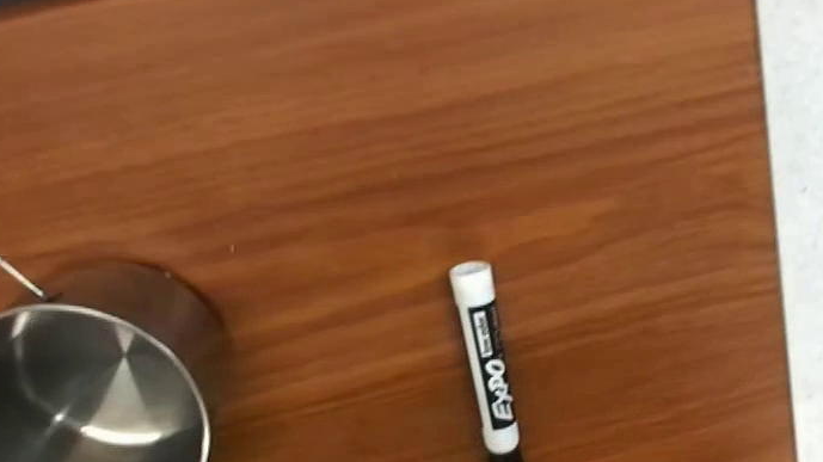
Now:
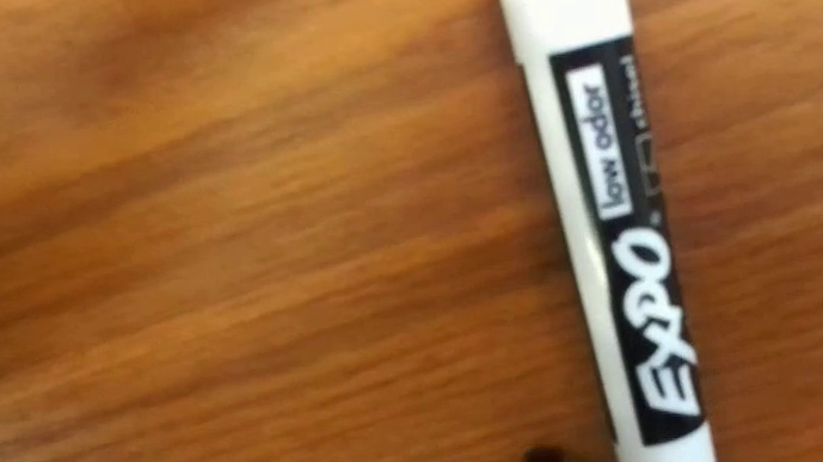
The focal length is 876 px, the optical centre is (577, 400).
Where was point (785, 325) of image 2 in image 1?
[546, 386]
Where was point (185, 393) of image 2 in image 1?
[316, 406]
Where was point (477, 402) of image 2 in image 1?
[429, 412]
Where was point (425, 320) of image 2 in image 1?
[412, 382]
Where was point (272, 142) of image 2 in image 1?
[361, 320]
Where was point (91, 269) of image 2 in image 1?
[286, 361]
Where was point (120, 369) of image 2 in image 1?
[291, 397]
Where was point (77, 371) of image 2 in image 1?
[274, 398]
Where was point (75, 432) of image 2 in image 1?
[270, 420]
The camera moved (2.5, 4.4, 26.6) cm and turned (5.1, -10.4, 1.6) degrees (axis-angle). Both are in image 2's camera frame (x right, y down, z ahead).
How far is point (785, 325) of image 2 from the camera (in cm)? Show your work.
Match in image 1: (546, 386)
Lens distortion: small
With the camera's turn undone = (546, 386) rotated by (-5.1, 10.4, -1.6) degrees = (707, 463)
Disparity in y = 463 - 325 = 138 px
Pixels from centre = 463 - 400 = 63 px
Depth = (focal length * move down - pixels from centre * move ahead) / disparity = (876 * 4.4 - 63 * 26.6) / 138 = (3854.4 - 1675.8) / 138 = 2178.6 / 138 = 15.8 cm
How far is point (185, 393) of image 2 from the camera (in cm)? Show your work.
Match in image 1: (316, 406)
Lens distortion: small
With the camera's turn undone = (316, 406) rotated by (-5.1, 10.4, -1.6) degrees = (483, 488)
Disparity in x = 483 - 185 = 298 px
Pixels from centre = 483 - 577 = -94 px
Depth = (focal length * move right - pixels from centre * move ahead) / disparity = (876 * 2.5 - (-94) * 26.6) / 298 = (2190 - (-2500.4)) / 298 = 4690.4 / 298 = 15.7 cm
